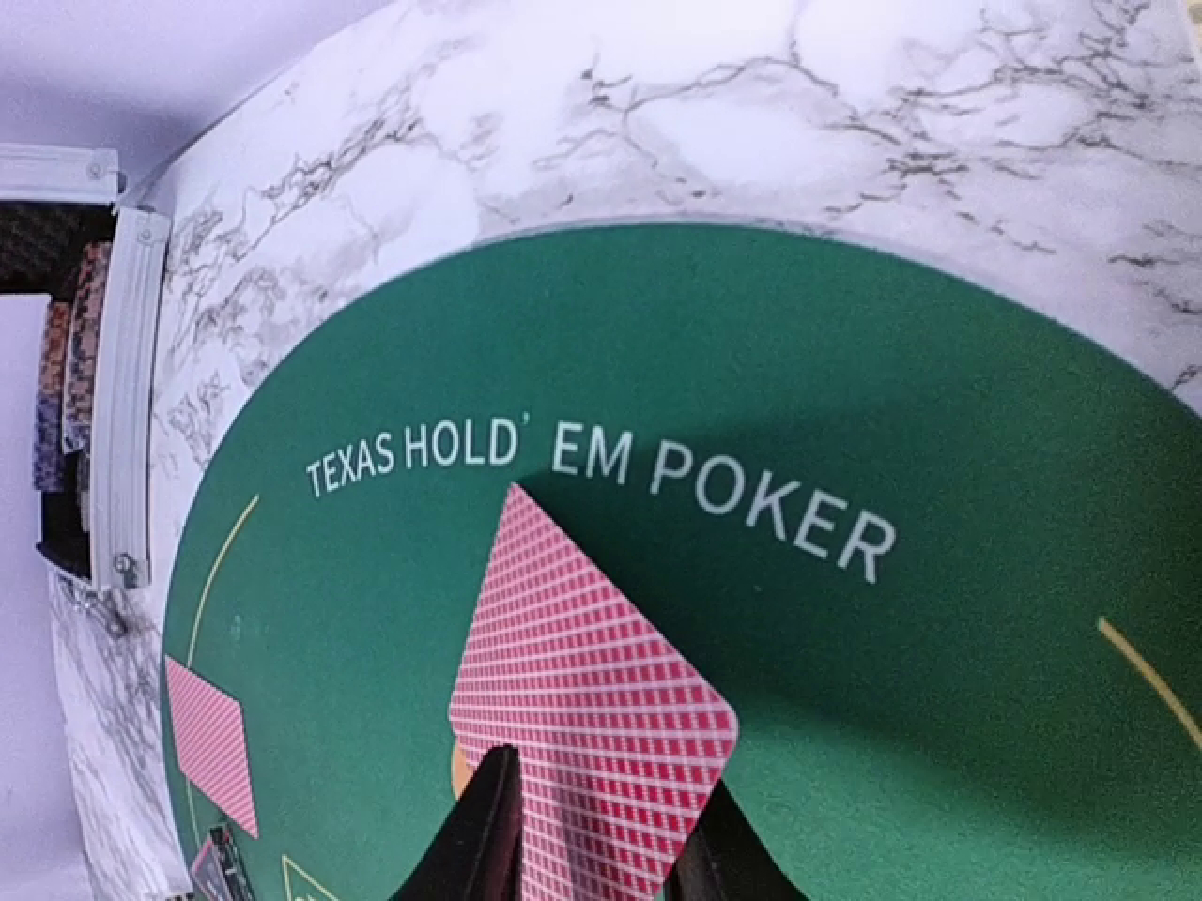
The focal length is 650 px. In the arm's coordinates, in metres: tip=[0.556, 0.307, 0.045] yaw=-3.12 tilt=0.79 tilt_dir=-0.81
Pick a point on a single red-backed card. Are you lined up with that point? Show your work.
Single red-backed card: at (592, 704)
Going straight down, the gripper lands at: (592, 773)
Gap right in the image ≈ 0.002 m
Gap up in the image ≈ 0.013 m
Image right, in the arm's axes = (cos(yaw), sin(yaw)) = (cos(-3.12), sin(-3.12)) = (-1.000, -0.022)
Image up, in the arm's axes = (-sin(yaw), cos(yaw)) = (0.022, -1.000)
Move = gap right · image right + gap up · image up = 0.002 · (-1.000, -0.022) + 0.013 · (0.022, -1.000) = (-0.002, -0.013) m
Goal = tip + move = (0.556, 0.307) + (-0.002, -0.013) = (0.554, 0.294) m
Distance to move = √((-0.002)² + (-0.013)²) = 0.013 m
Lined up (within 0.02 m)? 0.013 < 0.02, so yes
